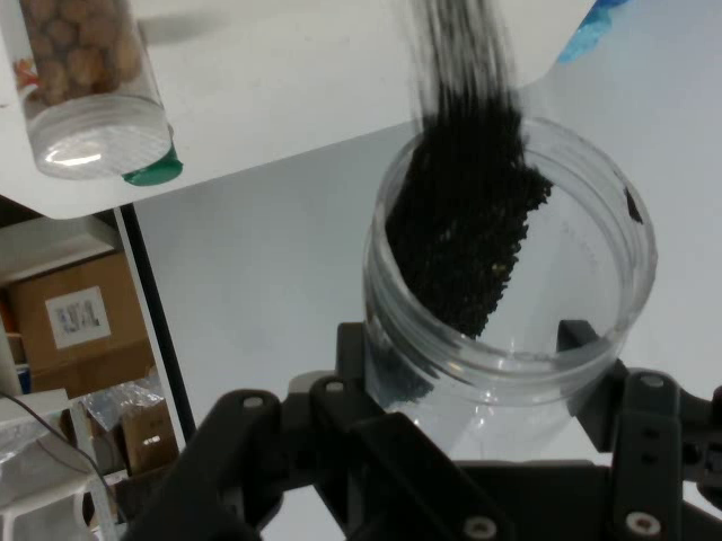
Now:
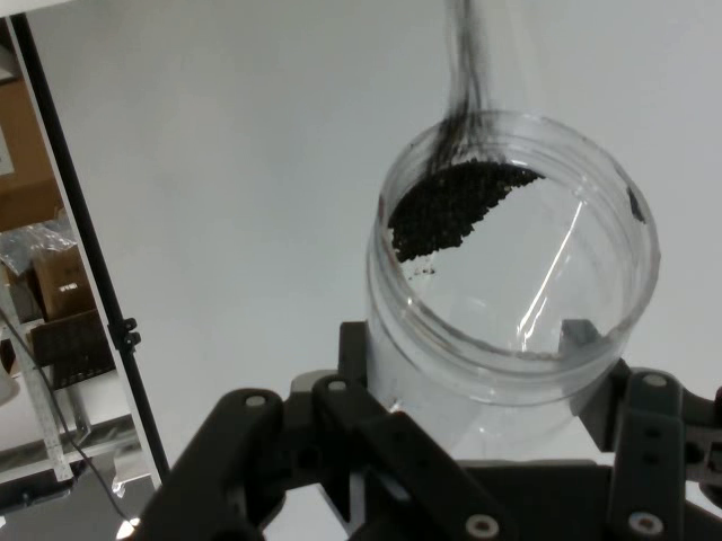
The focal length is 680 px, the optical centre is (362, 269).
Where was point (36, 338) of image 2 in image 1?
[120, 493]
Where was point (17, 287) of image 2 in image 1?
[100, 440]
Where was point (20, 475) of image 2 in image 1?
out of view
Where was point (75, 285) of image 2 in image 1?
[158, 438]
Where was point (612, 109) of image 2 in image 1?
[674, 255]
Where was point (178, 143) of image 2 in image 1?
[261, 304]
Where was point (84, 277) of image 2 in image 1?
[168, 428]
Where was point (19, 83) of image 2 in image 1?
[120, 255]
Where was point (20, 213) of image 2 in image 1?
[114, 372]
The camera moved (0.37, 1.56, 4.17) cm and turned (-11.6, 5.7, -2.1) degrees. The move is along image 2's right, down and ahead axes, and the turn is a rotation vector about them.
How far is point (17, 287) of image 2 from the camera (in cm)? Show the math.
In image 1: (100, 440)
Lens distortion: small
With the camera's turn undone = (100, 440) rotated by (11.6, -5.7, 2.1) degrees = (24, 292)
Parallax in x = 24 - 17 = 7 px, too small to triangulate
Depth ≈ 275.7 cm
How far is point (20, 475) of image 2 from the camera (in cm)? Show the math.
In image 1: out of view, so can't triangulate
Depth ≈ 319.7 cm
